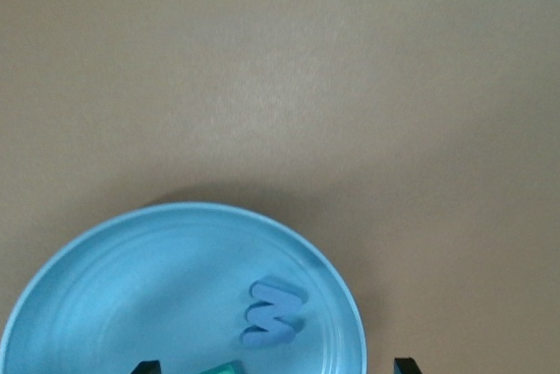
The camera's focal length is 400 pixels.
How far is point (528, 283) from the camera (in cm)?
27.6
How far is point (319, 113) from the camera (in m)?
0.234
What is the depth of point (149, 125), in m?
0.220
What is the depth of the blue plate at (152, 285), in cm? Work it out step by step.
Physical size ≈ 18.9 cm
Edge pixels: (4, 333), (364, 333)
Size in the image = 364 − 4 = 360 px
Depth = focal length × physical size / size in the image = 400 × 18.9 / 360 = 21.0 cm
